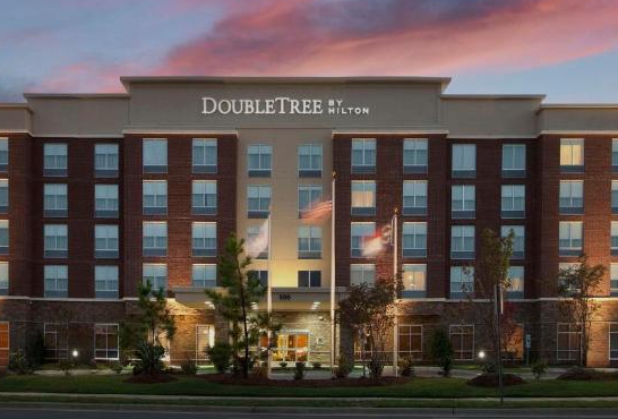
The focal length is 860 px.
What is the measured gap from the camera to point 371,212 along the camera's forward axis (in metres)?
52.0

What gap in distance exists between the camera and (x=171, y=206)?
52.0m

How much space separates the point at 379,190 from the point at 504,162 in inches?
319

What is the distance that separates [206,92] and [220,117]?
1736 mm

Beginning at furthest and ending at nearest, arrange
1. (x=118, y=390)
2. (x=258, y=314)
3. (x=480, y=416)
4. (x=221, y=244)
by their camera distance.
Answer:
(x=221, y=244) > (x=258, y=314) > (x=118, y=390) > (x=480, y=416)

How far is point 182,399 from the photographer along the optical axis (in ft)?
86.3

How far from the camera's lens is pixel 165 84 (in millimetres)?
52494

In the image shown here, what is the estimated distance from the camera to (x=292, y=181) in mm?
52432

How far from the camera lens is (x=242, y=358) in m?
33.6

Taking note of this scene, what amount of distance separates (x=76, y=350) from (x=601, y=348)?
3130 cm

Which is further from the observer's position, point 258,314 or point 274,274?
point 274,274

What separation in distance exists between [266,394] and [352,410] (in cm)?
426

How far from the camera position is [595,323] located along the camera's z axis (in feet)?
171

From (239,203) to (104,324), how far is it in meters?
11.1

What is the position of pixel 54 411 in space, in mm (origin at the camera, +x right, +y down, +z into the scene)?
(-6992, 5549, 23816)

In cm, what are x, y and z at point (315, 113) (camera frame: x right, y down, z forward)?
(37, -586, 5258)

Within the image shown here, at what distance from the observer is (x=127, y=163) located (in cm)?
5208

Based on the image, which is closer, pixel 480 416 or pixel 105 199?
pixel 480 416

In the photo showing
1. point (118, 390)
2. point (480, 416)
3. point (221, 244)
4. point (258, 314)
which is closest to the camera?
point (480, 416)

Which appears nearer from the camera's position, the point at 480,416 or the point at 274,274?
the point at 480,416

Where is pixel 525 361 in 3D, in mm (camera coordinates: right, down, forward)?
(12711, 8915, 51167)

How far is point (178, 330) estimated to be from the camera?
52.5 meters

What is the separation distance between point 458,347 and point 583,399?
1060 inches
